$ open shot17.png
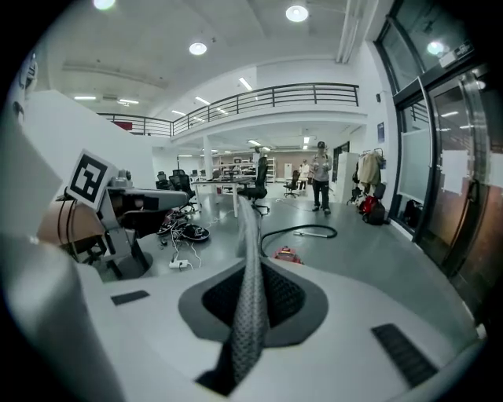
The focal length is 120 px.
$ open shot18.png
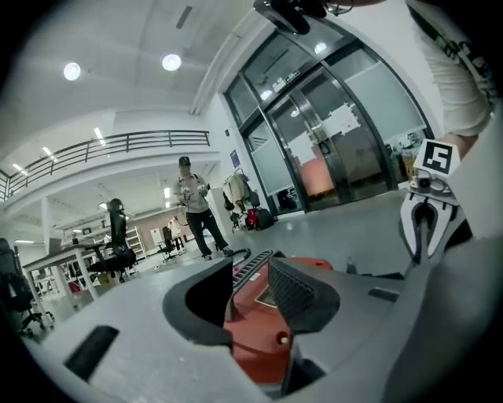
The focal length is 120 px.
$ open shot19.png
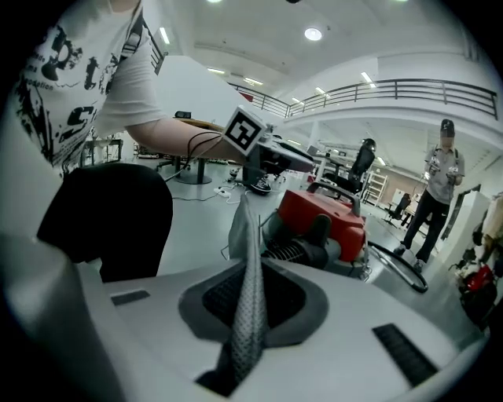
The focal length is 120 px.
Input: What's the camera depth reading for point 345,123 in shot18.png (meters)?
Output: around 1.47 meters
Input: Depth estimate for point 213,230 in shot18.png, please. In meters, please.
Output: around 1.72 meters
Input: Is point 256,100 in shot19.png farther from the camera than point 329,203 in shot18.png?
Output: yes
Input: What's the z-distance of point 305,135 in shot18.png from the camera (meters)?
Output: around 2.04 meters
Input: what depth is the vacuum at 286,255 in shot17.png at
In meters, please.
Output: around 0.78 meters
